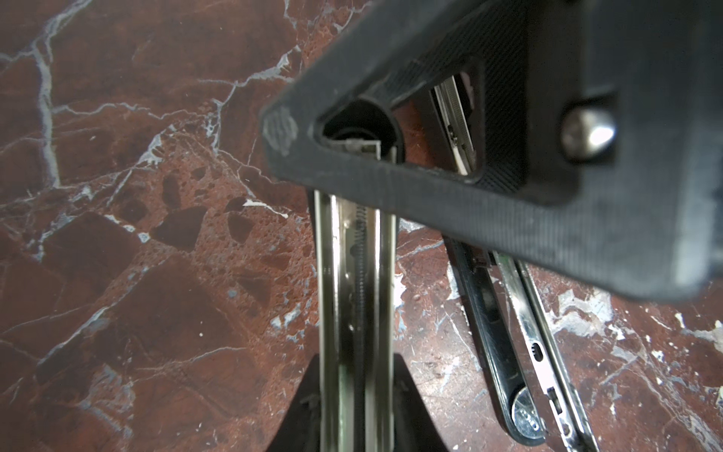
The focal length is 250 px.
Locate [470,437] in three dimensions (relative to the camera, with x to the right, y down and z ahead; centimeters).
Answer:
(6.7, 12.1, 15.4)

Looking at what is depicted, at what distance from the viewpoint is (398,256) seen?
0.521 feet

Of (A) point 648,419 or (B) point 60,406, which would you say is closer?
(B) point 60,406

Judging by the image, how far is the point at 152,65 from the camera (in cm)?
15.5

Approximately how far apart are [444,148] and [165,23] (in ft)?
0.609

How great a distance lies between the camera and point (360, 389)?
0.073 metres

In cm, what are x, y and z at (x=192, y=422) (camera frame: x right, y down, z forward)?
(-9.4, 10.3, 14.2)

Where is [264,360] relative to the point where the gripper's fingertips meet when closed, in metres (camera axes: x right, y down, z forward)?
(-0.055, 0.023, 0.053)

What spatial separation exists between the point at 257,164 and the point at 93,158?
0.305 feet

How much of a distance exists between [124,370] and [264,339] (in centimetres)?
7.7

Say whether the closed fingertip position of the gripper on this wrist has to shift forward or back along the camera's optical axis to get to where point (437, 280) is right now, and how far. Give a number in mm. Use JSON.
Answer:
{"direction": "forward", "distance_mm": 66}

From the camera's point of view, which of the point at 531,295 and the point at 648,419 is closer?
the point at 531,295

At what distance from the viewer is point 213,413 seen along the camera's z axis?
0.143 metres

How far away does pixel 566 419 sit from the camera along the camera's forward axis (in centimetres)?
12.6

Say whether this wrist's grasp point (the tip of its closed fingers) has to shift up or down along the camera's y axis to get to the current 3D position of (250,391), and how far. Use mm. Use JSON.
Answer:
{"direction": "down", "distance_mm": 39}

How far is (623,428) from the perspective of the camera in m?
0.163

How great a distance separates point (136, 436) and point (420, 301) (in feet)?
0.571

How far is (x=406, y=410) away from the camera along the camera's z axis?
61mm

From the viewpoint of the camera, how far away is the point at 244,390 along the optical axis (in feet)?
0.477

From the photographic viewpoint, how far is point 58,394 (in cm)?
13.8

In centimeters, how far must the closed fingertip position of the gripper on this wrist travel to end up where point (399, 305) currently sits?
6.7

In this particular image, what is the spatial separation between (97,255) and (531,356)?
0.801 feet

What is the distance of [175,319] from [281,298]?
0.060 m

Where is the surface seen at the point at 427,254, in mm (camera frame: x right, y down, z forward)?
(42, 17, 160)
